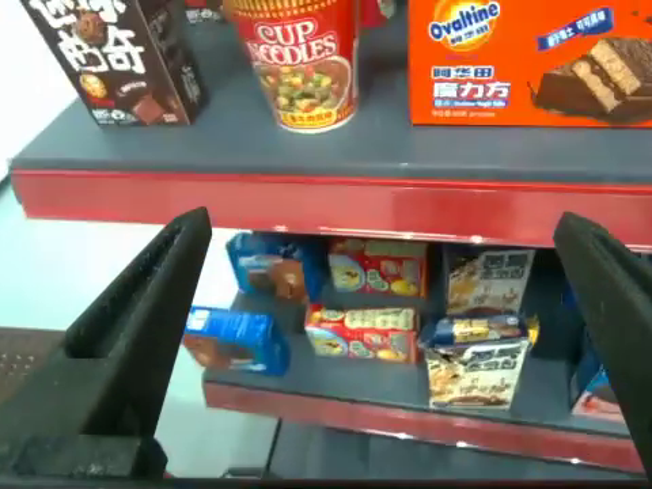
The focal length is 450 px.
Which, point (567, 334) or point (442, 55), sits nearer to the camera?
point (442, 55)

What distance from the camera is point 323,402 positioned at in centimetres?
61.7

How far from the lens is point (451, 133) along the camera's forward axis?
12.00 inches

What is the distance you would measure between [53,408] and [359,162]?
0.252 m

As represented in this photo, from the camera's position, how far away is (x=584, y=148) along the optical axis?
0.275 meters

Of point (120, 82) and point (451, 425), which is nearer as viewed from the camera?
point (120, 82)

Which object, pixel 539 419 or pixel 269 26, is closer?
pixel 269 26

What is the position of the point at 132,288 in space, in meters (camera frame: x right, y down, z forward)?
(-0.040, 0.009, 0.094)

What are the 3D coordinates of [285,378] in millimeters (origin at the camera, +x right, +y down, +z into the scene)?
(-55, 191, 642)

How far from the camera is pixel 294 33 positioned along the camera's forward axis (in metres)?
0.270

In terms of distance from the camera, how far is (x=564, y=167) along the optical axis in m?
0.267

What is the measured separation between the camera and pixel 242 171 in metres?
0.322

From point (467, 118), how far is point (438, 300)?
0.394m

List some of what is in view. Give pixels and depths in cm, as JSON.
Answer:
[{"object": "cup noodles", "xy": [300, 61], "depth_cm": 28.5}]

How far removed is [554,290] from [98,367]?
2.232 ft

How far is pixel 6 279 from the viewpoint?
1.322 m

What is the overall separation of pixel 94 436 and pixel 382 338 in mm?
549

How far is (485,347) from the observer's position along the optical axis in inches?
18.57
